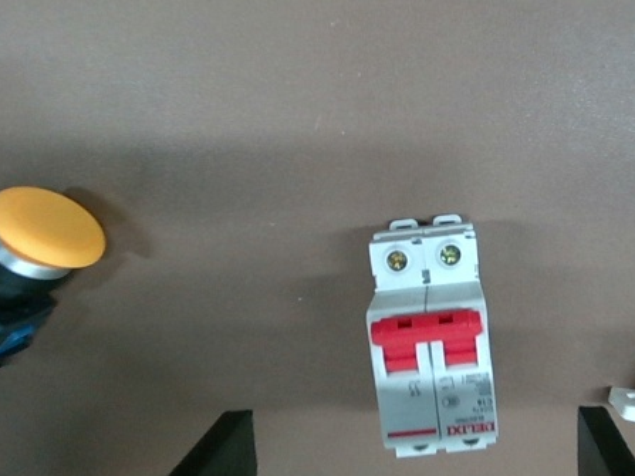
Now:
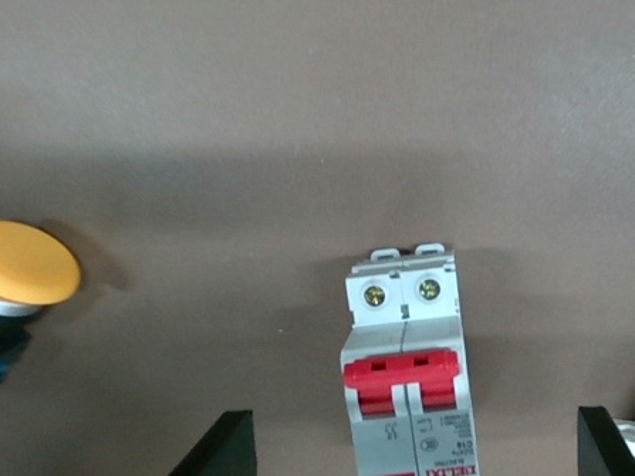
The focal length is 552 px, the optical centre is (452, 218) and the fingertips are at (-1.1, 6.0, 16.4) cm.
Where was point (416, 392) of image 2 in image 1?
[440, 350]
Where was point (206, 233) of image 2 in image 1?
[229, 203]
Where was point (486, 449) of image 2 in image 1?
[502, 414]
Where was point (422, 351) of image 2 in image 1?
[446, 310]
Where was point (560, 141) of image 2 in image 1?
[575, 116]
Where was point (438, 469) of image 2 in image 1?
[458, 425]
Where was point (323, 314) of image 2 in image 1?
[342, 283]
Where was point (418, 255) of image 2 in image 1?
[436, 224]
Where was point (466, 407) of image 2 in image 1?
[487, 365]
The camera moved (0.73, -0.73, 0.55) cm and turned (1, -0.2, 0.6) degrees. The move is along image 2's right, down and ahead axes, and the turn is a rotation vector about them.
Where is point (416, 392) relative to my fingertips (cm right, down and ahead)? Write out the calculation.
Match in image 1: (440, 350)
Lens distortion: small
With the camera's turn undone = (440, 350) rotated by (-1, 0.2, -0.6) degrees = (443, 360)
Shift in y = 360 - 392 = -32 px
Pixels from centre = 360 - 218 = 142 px
Depth = (focal length * move down - pixels from centre * move ahead) / shift = (552 * (-0.73) - 142 * 0.55) / (-32) = (-402.96 - 78.1) / (-32) = -481.06 / (-32) = 15.0 cm
Right of the camera = (x - centre x) * depth / focal length = (416 - 452) * 15.0 / 552 = -1.0 cm
Down from the camera = (y - centre y) * depth / focal length = (392 - 218) * 15.0 / 552 = 4.7 cm
From the fingertips = (right, down, depth) - fingertips = (-1.0, 4.7, 15.0) - (-1.1, 6.0, 16.4) = (0.1, -1.3, -1.4) cm
Would closing now pinch that exact spot? maybe
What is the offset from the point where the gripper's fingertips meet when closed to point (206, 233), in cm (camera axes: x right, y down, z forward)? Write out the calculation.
Match in image 1: (229, 203)
Lens distortion: small
With the camera's turn undone = (229, 203) rotated by (-1, 0.2, -0.6) degrees = (231, 215)
Shift in x = 231 - 206 = 25 px
Pixels from centre = 231 - 452 = -221 px
Depth = (focal length * move right - pixels from centre * move ahead) / shift = (552 * 0.73 - (-221) * 0.55) / 25 = (402.96 - (-121.55)) / 25 = 524.51 / 25 = 21.0 cm
Right of the camera = (x - centre x) * depth / focal length = (206 - 452) * 21.0 / 552 = -9.4 cm
Down from the camera = (y - centre y) * depth / focal length = (233 - 218) * 21.0 / 552 = 0.6 cm
From the fingertips = (right, down, depth) - fingertips = (-9.4, 0.6, 21.0) - (-1.1, 6.0, 16.4) = (-8.3, -5.4, 4.6) cm
Would closing now pinch that exact spot? no
